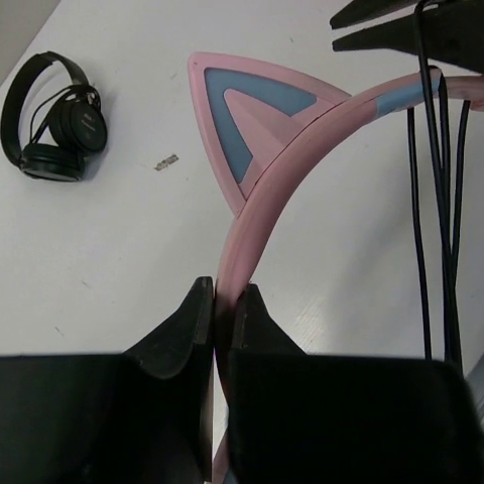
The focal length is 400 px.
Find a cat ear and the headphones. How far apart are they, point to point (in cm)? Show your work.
Cat ear: at (253, 105), depth: about 12.5 cm
Headphones: at (75, 120), depth: about 45.3 cm
Offset in the image plane: about 22.3 cm
Depth offset = 45.3 - 12.5 = 32.8 cm
Straight-line distance = sqrt(offset in the image plane^2 + depth offset^2) = sqrt(22.3^2 + 32.8^2) = 39.7 cm
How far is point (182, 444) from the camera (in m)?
0.064
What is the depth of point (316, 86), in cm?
12.6
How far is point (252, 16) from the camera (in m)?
0.482
